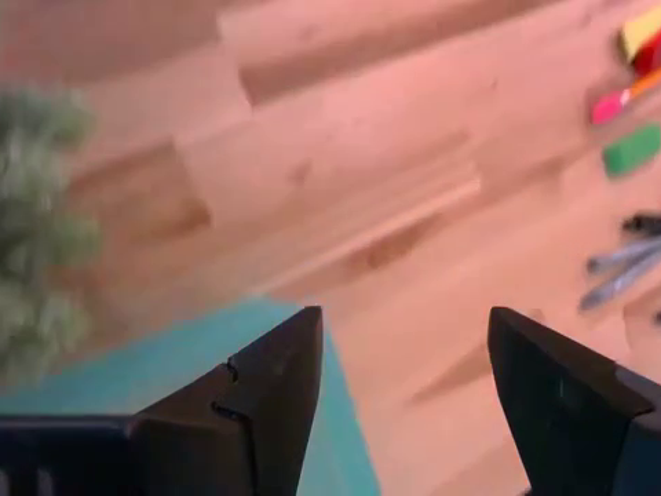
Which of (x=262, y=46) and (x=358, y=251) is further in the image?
(x=358, y=251)

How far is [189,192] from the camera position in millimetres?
222

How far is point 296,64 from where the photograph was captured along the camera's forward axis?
226 mm

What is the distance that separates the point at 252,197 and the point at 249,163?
0.67 inches

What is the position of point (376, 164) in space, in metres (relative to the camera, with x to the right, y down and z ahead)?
(0.026, -0.046, 0.246)

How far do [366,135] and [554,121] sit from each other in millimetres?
130

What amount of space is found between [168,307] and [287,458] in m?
0.17

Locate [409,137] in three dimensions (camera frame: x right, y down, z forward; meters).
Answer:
(0.045, -0.062, 0.249)

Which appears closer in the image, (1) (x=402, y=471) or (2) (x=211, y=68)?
(2) (x=211, y=68)

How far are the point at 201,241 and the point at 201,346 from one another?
54 mm

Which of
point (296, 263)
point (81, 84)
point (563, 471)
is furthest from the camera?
point (296, 263)

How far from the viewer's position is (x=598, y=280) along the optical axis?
30.7 cm

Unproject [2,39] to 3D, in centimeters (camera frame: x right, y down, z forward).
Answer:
(-13.2, -8.4, 19.4)

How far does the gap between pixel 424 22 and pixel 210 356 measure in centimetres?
21.3

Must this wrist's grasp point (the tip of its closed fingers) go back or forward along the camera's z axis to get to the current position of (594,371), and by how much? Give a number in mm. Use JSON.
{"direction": "back", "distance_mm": 39}

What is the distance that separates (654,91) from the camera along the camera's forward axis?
0.29m

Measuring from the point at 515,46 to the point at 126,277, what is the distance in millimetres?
251

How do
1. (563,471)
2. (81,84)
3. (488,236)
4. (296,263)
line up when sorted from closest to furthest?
(563,471) < (81,84) < (296,263) < (488,236)

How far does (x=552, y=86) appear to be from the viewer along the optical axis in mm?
270

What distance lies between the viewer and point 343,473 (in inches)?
10.73

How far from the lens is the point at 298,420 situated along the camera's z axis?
0.08 m

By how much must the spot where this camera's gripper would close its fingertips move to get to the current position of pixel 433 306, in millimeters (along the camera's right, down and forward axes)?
(43, 16, 163)

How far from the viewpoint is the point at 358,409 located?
0.882 feet

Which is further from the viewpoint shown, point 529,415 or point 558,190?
point 558,190

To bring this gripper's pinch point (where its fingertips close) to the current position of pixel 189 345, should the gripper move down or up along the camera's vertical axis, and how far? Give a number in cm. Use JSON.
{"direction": "down", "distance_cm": 2.9}

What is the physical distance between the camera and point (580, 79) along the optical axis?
0.28 metres

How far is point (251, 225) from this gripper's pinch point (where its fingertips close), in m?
0.14
